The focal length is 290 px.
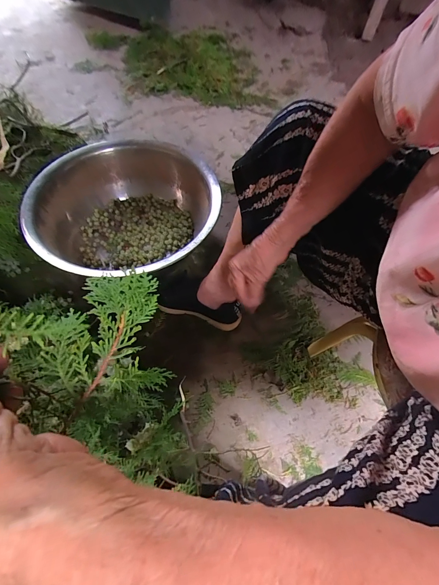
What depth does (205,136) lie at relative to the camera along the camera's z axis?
1.058m

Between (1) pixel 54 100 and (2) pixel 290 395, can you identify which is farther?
(1) pixel 54 100

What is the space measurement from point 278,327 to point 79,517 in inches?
24.59

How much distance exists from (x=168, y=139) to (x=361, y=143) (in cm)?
92.4

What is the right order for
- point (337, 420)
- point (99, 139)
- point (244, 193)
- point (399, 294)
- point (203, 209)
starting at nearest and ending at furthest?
point (399, 294) < point (244, 193) < point (337, 420) < point (203, 209) < point (99, 139)

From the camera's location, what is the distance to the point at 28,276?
72.5 centimetres

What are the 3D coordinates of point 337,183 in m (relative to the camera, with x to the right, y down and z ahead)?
(0.137, -0.127, 0.336)

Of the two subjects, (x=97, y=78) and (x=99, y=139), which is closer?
(x=99, y=139)

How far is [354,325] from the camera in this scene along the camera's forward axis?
48.9cm

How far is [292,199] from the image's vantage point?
0.383 meters

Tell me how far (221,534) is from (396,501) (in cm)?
14.0

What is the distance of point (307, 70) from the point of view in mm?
1416

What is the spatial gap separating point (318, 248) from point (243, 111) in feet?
3.072

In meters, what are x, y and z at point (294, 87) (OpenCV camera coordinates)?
(0.343, -0.941, 1.325)

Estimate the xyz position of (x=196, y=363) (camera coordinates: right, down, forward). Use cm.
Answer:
(-5.1, 15.7, 63.6)

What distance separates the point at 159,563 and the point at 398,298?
0.832 ft

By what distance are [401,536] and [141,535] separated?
0.314ft

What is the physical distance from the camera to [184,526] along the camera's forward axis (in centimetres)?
9.9

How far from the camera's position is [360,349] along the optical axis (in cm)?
66.6

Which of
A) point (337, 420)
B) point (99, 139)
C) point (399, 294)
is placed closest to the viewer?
point (399, 294)

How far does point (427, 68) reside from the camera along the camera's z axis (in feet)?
0.708

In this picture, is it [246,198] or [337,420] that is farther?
[337,420]

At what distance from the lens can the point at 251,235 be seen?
508mm
